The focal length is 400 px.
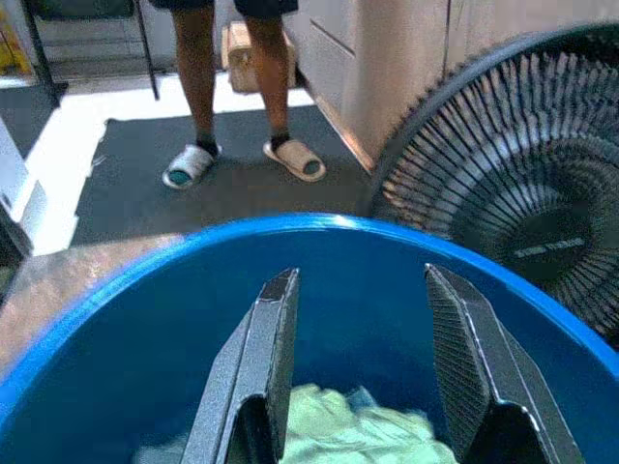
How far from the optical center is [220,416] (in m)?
0.07

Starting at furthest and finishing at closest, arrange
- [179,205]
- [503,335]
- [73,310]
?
[179,205] > [73,310] > [503,335]

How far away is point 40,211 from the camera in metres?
1.06

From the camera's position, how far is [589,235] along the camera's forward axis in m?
0.36

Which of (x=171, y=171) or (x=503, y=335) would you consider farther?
(x=171, y=171)

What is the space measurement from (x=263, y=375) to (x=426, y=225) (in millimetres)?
308

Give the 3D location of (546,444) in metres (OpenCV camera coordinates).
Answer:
(0.037, 0.033, 0.062)

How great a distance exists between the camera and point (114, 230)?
1045 mm

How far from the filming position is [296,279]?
0.329 ft

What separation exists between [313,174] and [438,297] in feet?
3.80

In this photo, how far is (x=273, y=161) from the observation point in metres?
1.32

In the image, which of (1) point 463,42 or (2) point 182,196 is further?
(2) point 182,196

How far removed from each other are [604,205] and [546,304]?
0.532 ft

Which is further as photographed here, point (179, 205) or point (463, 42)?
point (179, 205)

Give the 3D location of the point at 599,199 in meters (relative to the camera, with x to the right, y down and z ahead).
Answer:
(0.247, -0.030, 0.340)

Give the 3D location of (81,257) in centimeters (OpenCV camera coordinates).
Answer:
(-56.8, 5.7, 97.3)

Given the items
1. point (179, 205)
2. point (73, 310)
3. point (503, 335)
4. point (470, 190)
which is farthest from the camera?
point (179, 205)

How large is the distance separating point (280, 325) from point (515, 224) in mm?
340

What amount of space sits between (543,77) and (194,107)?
1.06m

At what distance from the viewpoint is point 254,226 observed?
0.909ft

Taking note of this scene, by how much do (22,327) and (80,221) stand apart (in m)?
0.34

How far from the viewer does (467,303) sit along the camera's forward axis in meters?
0.09

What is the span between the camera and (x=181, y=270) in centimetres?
25.3
